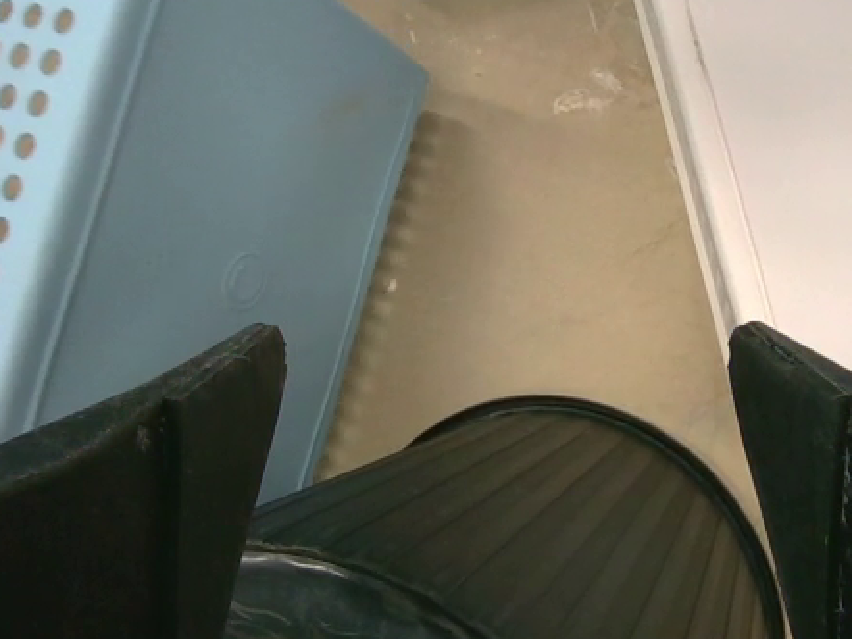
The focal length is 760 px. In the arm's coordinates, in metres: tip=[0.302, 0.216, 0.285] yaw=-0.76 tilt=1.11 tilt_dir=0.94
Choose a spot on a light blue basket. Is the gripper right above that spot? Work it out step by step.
Light blue basket: pixel (154, 131)
Spot straight below the gripper: (647, 385)
Offset right in the picture ≈ -0.150 m
Offset up in the picture ≈ 0.085 m
Picture right, in the arm's axes = (cos(yaw), sin(yaw)) = (cos(-0.76), sin(-0.76)) = (0.725, -0.689)
Picture up, in the arm's axes = (-sin(yaw), cos(yaw)) = (0.689, 0.725)
Move = offset right × picture right + offset up × picture up = -0.150 × (0.725, -0.689) + 0.085 × (0.689, 0.725) = (-0.050, 0.165) m
New position = tip + move = (0.302, 0.216) + (-0.050, 0.165) = (0.252, 0.381) m
Length of the move = √((-0.050)² + 0.165²) = 0.172 m
Lined up (within 0.02 m)? 0.172 ≥ 0.02, so no
